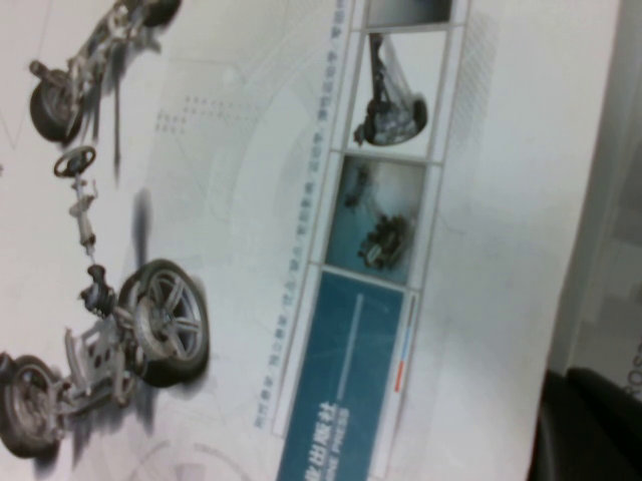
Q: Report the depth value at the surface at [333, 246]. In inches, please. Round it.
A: The depth is 5 inches.
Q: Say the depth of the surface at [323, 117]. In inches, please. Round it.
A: Estimated at 5 inches.
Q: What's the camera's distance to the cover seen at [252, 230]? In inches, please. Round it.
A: Roughly 5 inches.
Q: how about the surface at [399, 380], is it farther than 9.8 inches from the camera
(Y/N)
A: N
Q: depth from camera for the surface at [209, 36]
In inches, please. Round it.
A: 6 inches or so.
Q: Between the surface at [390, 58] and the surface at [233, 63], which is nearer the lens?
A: It's the surface at [390, 58].
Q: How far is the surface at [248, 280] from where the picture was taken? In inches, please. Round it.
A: Its depth is about 5 inches.
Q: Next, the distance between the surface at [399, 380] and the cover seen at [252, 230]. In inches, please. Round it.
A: Close to 2 inches.
